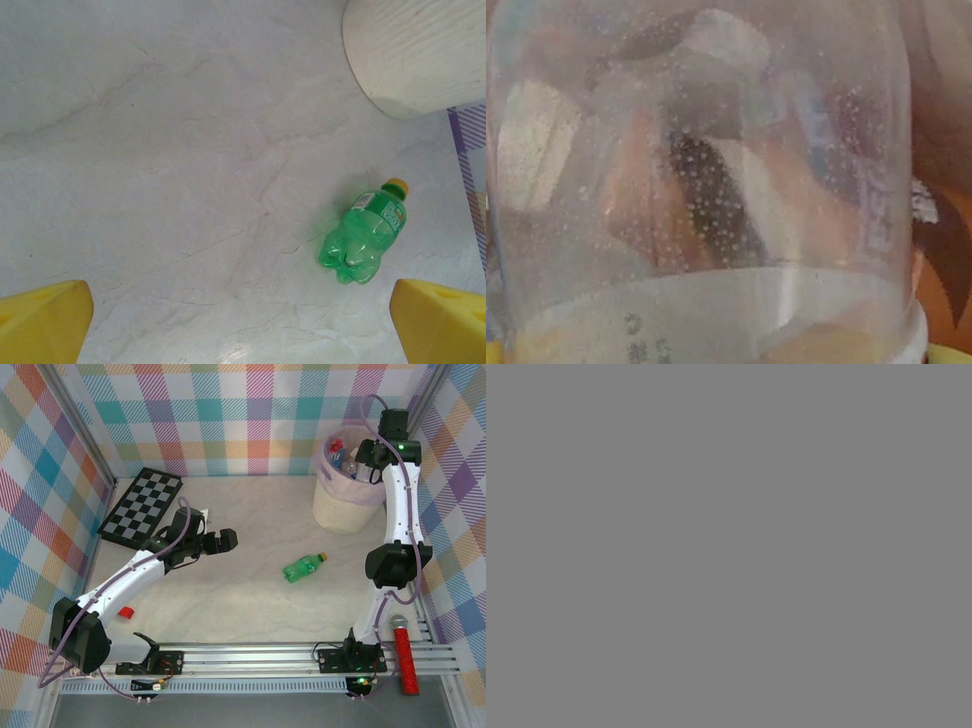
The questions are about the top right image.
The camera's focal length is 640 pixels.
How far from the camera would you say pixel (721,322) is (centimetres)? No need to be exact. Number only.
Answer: 7
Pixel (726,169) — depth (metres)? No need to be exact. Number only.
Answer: 0.07
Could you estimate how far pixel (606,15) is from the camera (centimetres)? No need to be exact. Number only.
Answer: 8
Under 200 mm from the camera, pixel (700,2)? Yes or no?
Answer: Yes.
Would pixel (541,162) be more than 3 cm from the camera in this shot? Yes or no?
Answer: Yes.
